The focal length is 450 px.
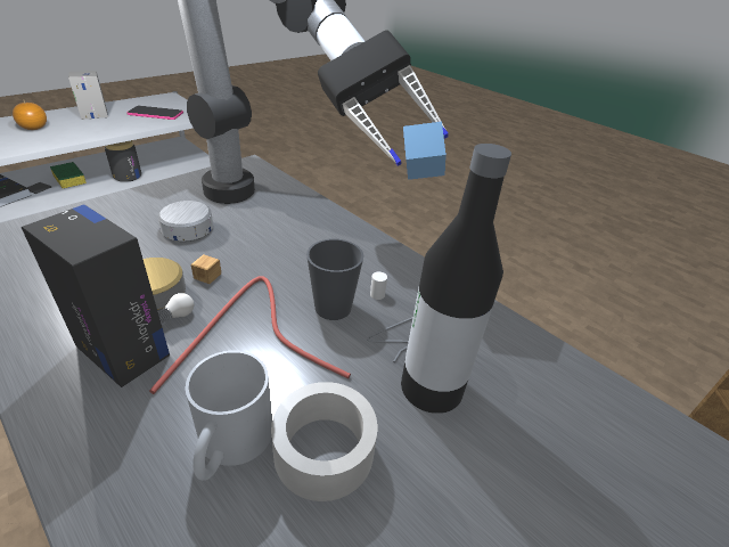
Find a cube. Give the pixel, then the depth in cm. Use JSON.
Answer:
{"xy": [425, 150], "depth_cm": 56.1}

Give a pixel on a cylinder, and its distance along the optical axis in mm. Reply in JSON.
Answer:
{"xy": [378, 285], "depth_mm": 653}

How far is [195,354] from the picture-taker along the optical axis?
1.844 ft

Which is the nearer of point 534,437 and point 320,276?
point 534,437

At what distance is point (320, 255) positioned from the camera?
62.2 centimetres

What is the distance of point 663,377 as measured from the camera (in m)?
1.859

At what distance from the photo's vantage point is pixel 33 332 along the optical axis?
22.53 inches

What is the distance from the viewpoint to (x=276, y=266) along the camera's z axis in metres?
0.716

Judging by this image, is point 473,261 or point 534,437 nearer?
point 473,261

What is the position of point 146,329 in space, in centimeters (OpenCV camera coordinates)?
(-24.7, 6.4, 51.0)

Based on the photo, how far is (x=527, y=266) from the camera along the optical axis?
242.2 centimetres

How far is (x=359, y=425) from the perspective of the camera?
469 mm

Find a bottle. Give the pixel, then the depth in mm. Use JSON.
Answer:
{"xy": [457, 291], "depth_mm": 410}

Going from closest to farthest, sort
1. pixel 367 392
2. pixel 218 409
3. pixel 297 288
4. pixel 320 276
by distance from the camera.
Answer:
pixel 218 409
pixel 367 392
pixel 320 276
pixel 297 288

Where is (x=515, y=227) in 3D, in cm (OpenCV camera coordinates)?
(91.5, -28.0, 273.6)

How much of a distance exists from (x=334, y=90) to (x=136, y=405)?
461mm

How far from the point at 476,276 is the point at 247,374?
0.845 ft

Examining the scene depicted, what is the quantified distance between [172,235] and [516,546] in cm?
63.9

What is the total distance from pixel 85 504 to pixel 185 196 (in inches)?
23.05

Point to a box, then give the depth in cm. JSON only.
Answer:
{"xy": [100, 291], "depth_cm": 44.3}

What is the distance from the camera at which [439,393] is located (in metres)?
0.498
